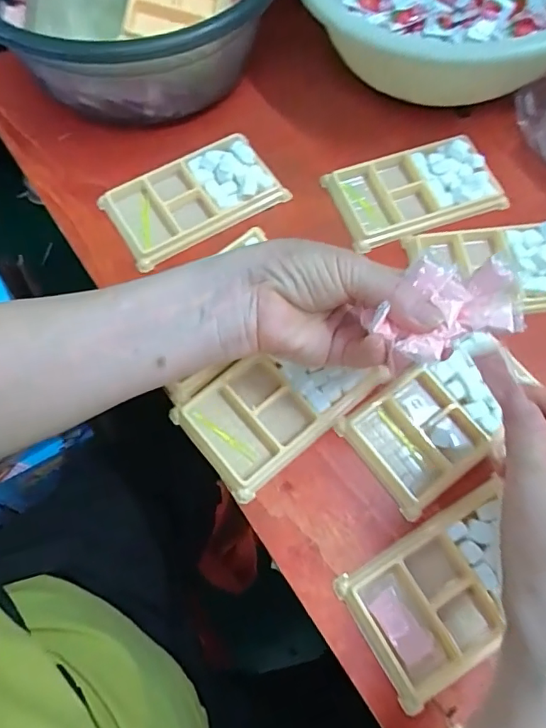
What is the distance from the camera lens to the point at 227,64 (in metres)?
0.413

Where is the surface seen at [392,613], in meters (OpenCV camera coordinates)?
(0.074, 0.155, 0.307)

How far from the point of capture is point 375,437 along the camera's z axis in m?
0.352

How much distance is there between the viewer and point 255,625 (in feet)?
1.679

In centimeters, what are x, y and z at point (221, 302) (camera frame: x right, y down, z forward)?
(-2.9, -3.5, 28.3)

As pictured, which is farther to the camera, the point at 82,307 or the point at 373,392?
the point at 373,392

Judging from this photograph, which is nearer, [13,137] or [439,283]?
[439,283]

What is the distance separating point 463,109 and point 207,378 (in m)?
0.338

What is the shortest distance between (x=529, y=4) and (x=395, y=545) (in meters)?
0.486

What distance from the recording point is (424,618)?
0.293m

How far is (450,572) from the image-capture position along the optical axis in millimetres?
309

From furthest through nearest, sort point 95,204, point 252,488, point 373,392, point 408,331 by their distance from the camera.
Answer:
point 95,204 → point 373,392 → point 252,488 → point 408,331

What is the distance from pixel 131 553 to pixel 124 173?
32.8 centimetres

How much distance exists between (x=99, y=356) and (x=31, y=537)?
0.814 ft

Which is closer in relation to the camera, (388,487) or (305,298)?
(305,298)

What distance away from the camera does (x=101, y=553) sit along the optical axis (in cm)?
42.7

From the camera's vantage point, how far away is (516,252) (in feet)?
1.273

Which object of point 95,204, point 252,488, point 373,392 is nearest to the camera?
point 252,488

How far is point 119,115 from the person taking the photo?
41.8 cm

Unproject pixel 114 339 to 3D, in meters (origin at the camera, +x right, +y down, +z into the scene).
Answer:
(-0.087, -0.014, 0.273)

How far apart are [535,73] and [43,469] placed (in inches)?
25.57

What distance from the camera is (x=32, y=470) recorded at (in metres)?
0.597

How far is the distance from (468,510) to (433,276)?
153 millimetres
